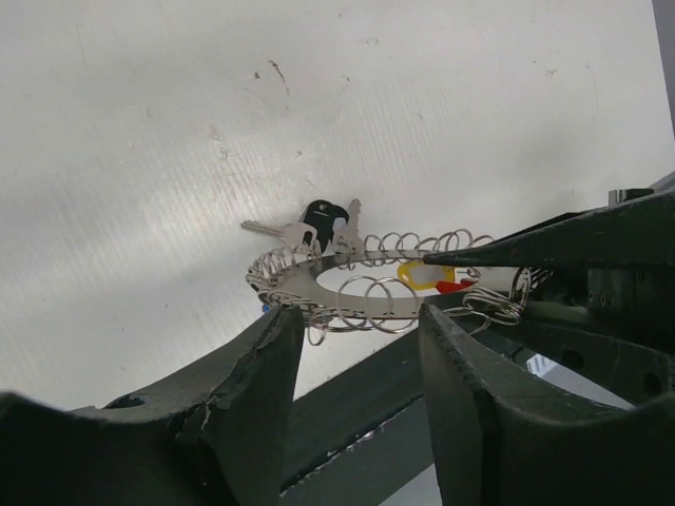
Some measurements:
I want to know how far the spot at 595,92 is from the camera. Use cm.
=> 47.6 centimeters
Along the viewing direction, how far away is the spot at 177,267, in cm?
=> 31.5 centimeters
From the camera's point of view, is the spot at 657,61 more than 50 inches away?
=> No
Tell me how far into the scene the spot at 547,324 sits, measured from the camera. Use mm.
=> 164 millimeters
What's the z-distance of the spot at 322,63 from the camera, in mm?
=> 354 millimeters
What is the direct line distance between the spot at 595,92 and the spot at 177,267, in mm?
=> 456 millimeters
